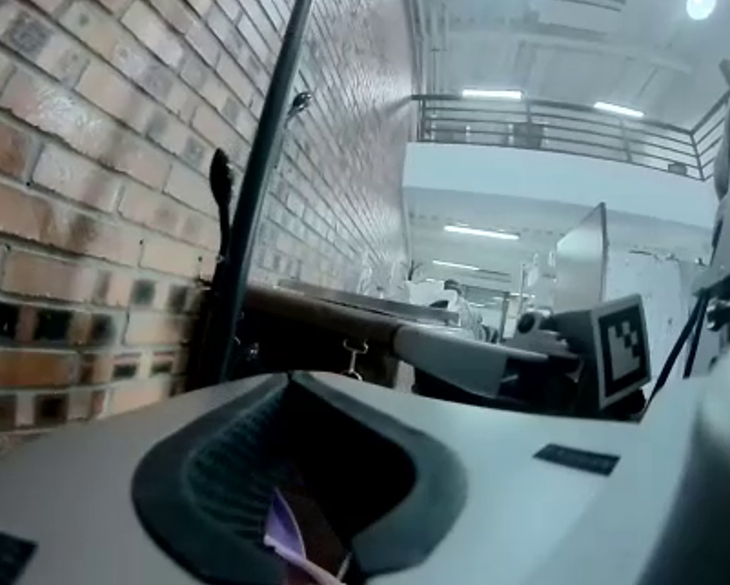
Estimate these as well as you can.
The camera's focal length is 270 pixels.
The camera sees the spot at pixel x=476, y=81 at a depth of 175 in.
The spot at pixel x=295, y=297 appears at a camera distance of 15 in.
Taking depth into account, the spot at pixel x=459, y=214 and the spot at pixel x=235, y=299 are 178 in apart.
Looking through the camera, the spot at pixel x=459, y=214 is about 168 in away.
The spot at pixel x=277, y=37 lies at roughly 18 in from the camera.
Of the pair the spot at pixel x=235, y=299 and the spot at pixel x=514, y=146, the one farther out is the spot at pixel x=514, y=146.
